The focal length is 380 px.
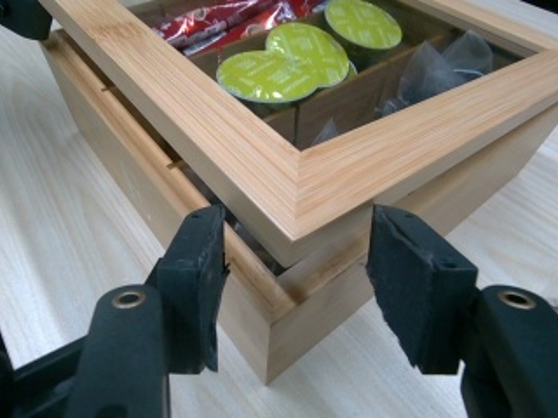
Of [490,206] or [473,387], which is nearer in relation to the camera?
[473,387]

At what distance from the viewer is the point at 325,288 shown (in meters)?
0.118

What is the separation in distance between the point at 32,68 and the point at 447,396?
0.394 meters

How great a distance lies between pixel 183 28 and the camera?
22.6 cm

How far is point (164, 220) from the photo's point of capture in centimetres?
17.8

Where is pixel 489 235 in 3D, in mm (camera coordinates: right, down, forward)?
(130, 17, 239)

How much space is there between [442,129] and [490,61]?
0.118 meters

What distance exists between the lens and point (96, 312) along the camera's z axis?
0.062m

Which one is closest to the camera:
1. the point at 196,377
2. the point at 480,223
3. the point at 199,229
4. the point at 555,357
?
the point at 555,357

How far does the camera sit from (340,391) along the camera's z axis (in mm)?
176

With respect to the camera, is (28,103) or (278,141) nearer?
(278,141)

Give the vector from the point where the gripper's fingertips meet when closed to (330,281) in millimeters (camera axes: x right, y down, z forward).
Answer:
(11, 14, 5)

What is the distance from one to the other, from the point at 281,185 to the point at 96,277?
15.3cm

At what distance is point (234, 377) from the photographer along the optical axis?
0.177 meters

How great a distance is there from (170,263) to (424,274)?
4.8cm

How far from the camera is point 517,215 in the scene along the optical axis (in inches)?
9.88

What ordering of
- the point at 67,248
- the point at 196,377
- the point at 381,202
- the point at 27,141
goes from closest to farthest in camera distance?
the point at 381,202
the point at 196,377
the point at 67,248
the point at 27,141

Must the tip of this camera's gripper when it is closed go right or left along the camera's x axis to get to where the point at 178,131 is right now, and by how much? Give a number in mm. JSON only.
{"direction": "left", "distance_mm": 36}

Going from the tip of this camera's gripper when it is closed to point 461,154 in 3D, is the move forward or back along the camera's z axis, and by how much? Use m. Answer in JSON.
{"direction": "forward", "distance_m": 0.028}

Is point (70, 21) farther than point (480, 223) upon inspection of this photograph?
No

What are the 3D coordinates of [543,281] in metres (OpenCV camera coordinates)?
(0.151, 0.041, 0.220)

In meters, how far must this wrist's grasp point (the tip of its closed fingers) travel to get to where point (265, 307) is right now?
0.023

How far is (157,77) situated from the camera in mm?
144

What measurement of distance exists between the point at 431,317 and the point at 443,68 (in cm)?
17.4

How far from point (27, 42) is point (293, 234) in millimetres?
396

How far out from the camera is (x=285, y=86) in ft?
0.610

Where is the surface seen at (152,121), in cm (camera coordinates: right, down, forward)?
(-4.8, -3.3, 14.2)
